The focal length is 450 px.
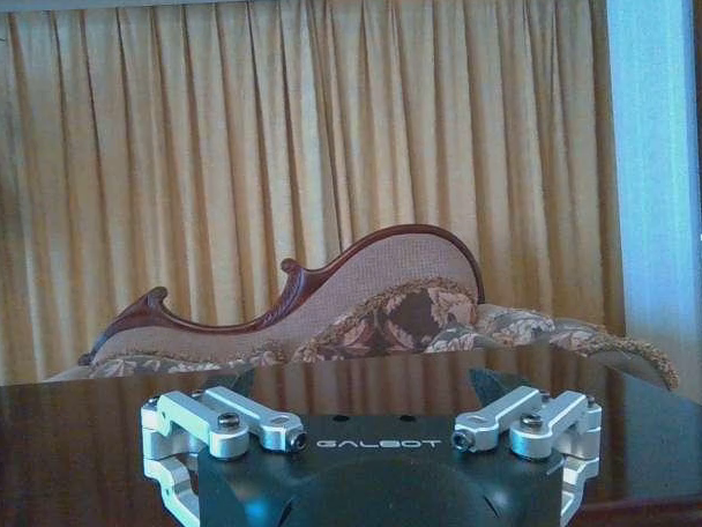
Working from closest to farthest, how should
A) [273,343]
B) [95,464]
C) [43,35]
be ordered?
[95,464] < [273,343] < [43,35]

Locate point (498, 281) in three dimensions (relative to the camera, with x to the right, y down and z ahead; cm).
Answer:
(80.8, 10.0, 249.8)

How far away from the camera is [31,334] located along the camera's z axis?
7.649 ft

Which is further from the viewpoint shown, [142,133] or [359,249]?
[142,133]

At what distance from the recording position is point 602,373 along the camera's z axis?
1.865ft

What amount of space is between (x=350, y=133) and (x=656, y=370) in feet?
5.968

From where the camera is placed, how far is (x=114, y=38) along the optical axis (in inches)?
92.69

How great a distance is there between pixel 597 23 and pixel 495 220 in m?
1.211

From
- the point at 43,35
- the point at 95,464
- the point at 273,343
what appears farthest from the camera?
the point at 43,35

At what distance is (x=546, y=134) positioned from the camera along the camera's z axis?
2.516m

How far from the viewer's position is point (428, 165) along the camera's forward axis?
97.86 inches

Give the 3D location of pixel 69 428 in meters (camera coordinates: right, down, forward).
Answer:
(-0.319, 0.187, 0.497)

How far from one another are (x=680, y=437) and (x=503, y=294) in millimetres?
2181

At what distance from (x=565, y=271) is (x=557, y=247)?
0.141 metres

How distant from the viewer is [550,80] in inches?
99.09

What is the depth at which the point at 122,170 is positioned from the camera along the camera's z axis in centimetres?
236.7

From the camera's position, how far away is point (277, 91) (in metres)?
2.384

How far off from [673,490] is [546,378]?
0.249 meters

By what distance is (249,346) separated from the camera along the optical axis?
180.9cm

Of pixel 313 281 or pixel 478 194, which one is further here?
pixel 478 194

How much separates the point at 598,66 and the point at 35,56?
3.015 metres

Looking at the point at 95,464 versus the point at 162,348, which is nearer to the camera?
the point at 95,464

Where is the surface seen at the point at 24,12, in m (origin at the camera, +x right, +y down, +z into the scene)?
(-1.693, -1.305, 2.312)
